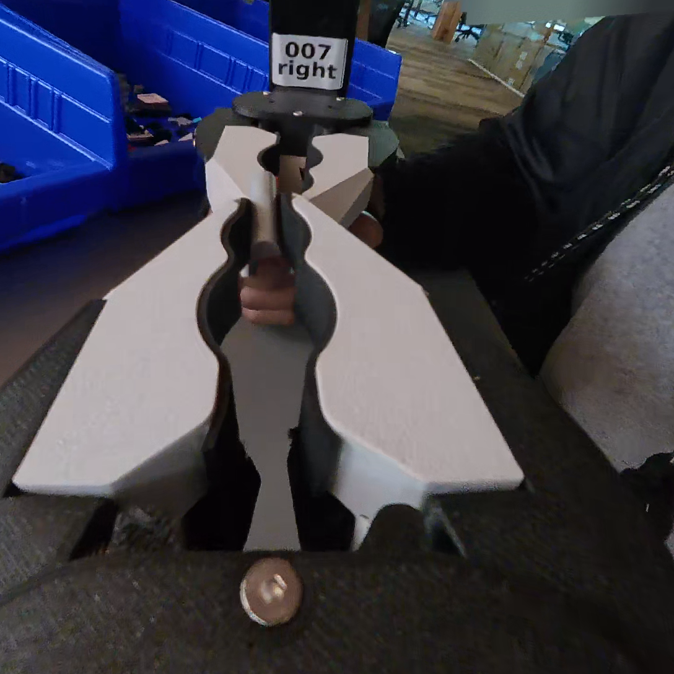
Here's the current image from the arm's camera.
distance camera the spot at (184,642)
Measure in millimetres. I'd estimate 51 mm.
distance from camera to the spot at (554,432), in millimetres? Somewhere near 78 mm.
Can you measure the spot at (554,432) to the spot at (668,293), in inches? Approximately 9.3 in.
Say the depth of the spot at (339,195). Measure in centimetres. It's roughly 17.1 cm from the lens.
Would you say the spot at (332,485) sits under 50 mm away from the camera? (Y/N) N.
